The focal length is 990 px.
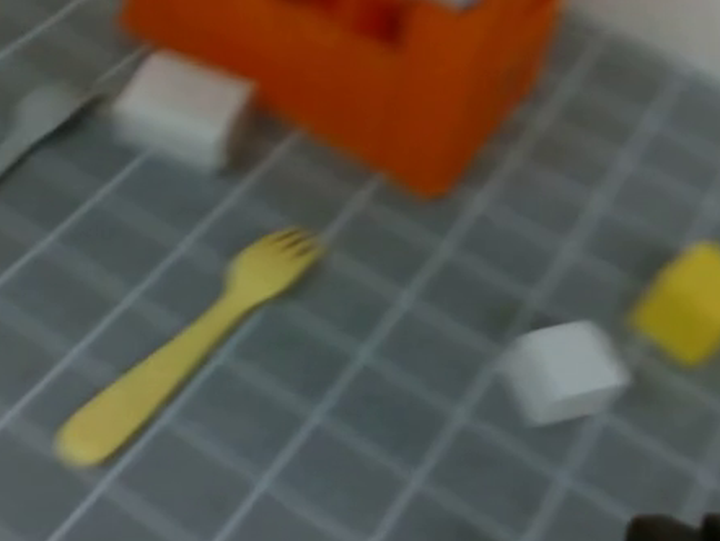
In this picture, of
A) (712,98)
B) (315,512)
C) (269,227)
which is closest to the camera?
(315,512)

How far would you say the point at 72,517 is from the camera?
0.390 meters

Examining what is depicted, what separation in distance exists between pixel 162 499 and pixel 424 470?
0.377 ft

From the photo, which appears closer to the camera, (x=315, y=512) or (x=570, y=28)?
(x=315, y=512)

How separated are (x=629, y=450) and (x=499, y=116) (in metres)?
0.204

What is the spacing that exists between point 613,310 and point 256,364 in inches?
7.42

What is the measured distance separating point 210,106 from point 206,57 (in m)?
0.047

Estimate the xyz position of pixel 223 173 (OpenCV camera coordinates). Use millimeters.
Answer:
(-72, -51, 520)

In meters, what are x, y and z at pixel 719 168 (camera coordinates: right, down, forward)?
(0.209, -0.059, 0.598)

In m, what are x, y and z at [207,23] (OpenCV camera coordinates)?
(-0.079, -0.128, 0.518)

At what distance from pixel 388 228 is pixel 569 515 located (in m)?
0.173

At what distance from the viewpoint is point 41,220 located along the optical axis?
48.1 centimetres

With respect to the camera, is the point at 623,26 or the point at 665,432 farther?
the point at 623,26

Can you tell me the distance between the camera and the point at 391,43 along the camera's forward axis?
48.0cm

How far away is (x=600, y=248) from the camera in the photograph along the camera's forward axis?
540 millimetres

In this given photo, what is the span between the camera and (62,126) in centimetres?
51.8

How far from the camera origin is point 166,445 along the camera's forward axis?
1.367 ft

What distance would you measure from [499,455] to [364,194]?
162 mm

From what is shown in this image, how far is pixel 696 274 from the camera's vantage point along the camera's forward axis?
0.484 metres

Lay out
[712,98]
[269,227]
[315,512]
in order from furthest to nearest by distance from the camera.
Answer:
[712,98]
[269,227]
[315,512]

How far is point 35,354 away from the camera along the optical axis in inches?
17.06

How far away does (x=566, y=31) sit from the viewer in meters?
0.654
